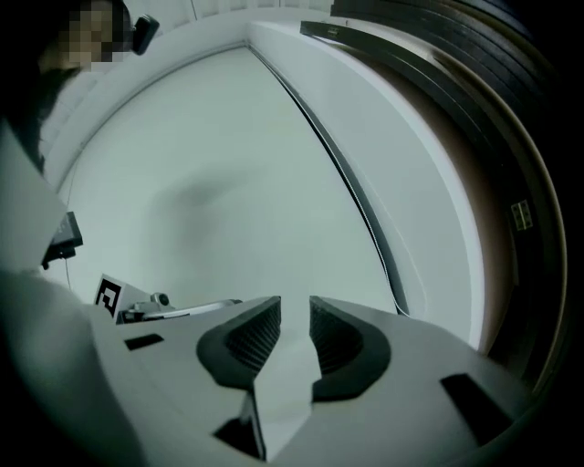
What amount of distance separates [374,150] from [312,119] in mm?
306

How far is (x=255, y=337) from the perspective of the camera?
0.232ft

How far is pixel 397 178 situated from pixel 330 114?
30.9 cm

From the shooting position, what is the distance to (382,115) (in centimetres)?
22.8

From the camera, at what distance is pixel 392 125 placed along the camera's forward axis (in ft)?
0.726

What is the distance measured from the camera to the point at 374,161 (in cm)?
32.0

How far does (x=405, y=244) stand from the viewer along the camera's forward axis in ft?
1.062

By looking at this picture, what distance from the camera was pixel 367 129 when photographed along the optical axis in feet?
0.945

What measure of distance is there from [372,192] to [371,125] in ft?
0.624

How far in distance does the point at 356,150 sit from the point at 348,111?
11.7 centimetres

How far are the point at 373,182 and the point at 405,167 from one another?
114mm

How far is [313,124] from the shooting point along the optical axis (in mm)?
455

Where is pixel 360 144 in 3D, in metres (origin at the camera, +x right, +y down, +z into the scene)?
(0.194, -0.247, 0.334)

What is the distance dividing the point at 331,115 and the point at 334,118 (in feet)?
0.054

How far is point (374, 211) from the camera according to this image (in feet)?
1.304

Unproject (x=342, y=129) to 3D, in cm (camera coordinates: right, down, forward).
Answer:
(15.7, -32.3, 36.6)

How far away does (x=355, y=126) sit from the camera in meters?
0.317

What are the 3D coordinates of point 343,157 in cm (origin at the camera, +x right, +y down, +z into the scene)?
(17.3, -25.3, 42.6)
